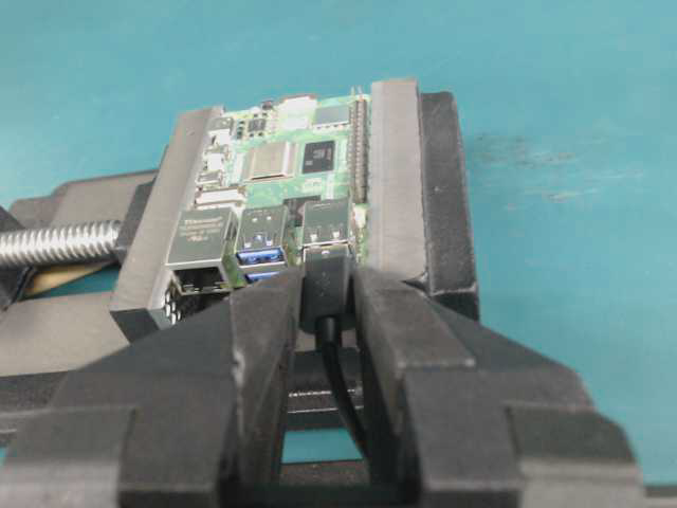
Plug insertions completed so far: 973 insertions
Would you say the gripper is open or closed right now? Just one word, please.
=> Closed
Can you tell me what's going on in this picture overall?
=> A small green circuit board with several metal ports is clamped between the jaws of a vise on a blue-green surface. In the foreground, dark gripper fingers hold a black plug with a cable up against one of the board's ports. A silver threaded screw is visible on the left.
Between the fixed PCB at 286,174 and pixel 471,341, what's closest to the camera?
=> Pixel 471,341
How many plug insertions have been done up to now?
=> 973 insertions
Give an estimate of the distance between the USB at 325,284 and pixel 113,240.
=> ~4.2 inches
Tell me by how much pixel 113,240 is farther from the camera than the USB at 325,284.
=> ~2.9 inches
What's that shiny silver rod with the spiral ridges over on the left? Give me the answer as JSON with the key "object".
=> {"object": "threaded screw"}
